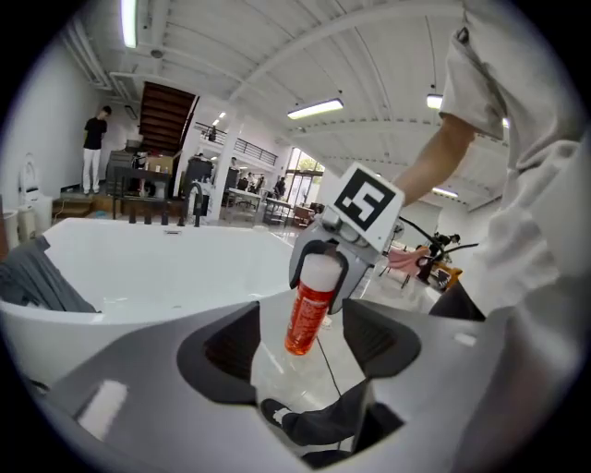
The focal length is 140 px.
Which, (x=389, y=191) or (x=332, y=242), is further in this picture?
(x=332, y=242)

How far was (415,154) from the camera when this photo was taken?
8.364 ft

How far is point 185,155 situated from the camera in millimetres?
2427

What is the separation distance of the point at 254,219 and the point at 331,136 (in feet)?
10.001

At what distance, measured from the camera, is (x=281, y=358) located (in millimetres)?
658

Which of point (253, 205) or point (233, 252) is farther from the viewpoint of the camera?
point (253, 205)

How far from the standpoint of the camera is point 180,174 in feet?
7.869

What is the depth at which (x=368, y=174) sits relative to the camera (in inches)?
5.33

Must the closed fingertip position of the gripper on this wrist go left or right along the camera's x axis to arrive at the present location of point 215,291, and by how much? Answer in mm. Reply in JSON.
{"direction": "left", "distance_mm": 600}

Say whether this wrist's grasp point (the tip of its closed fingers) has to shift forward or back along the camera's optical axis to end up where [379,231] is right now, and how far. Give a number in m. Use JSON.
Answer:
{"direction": "forward", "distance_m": 0.021}

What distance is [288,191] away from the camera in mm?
6060

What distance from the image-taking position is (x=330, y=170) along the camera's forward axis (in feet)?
16.252

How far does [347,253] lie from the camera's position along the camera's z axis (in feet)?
0.579

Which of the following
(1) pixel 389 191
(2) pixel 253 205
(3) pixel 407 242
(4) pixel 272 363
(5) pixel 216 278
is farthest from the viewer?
(3) pixel 407 242

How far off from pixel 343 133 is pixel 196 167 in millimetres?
3502

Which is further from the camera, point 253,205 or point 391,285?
point 253,205

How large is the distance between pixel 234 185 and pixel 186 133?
1.740m

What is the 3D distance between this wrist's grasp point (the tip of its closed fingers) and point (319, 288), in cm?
7.2

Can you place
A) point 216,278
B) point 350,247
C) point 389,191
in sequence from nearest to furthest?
point 389,191 → point 350,247 → point 216,278

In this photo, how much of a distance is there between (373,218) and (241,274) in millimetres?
1086

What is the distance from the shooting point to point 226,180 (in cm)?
300.2

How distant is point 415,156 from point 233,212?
483.9cm

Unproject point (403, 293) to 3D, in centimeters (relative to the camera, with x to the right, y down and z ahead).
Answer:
(202.3, 112.3, 219.7)

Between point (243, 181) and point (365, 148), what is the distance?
4225 millimetres

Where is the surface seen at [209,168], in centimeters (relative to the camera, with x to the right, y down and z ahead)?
(-198.8, -149.3, 263.4)

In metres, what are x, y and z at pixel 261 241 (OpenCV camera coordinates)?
(-0.290, 0.051, 1.093)

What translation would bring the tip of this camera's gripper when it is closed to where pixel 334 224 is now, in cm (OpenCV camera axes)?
(3.8, -6.6, 6.2)
